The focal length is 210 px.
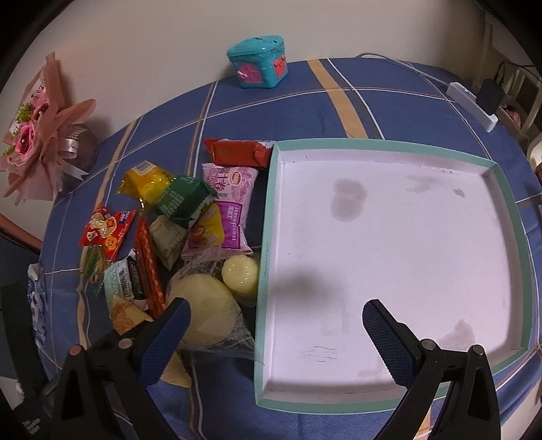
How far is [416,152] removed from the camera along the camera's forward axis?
0.168 meters

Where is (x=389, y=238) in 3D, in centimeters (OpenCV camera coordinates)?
(10.1, 0.0, 16.5)

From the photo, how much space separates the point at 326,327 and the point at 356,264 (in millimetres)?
58

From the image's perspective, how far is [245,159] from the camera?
191 mm

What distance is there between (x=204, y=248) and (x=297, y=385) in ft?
0.453

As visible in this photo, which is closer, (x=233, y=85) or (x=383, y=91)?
(x=383, y=91)

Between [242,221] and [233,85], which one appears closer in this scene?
[242,221]

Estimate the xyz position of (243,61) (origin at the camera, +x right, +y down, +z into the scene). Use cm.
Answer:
(-4.9, -27.6, 23.6)

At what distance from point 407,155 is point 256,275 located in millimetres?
193

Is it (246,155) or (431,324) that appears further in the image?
(246,155)

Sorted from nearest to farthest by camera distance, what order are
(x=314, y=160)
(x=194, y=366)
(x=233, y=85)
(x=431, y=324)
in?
(x=431, y=324) → (x=194, y=366) → (x=314, y=160) → (x=233, y=85)

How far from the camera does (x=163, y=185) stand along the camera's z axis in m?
0.212

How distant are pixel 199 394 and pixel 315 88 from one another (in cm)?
41.9

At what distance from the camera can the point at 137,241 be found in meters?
0.196

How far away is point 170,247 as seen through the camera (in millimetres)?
188

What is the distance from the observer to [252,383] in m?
0.145

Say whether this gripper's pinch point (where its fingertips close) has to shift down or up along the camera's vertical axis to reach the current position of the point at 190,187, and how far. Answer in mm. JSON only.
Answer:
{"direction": "up", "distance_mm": 77}

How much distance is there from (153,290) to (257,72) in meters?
0.335

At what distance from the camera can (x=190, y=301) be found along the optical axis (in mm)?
134

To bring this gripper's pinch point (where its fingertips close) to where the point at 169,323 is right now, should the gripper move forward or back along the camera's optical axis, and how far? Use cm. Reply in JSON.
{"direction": "back", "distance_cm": 5.0}

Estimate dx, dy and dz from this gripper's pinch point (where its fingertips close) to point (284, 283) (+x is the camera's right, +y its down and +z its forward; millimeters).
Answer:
(7, 1, 41)

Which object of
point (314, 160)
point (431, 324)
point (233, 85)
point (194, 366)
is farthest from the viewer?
point (233, 85)

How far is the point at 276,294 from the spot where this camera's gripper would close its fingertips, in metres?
0.040

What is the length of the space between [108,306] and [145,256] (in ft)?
0.304

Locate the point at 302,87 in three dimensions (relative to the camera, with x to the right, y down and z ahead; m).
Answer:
(0.044, -0.240, 0.266)

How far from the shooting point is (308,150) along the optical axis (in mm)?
193

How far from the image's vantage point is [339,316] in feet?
0.499
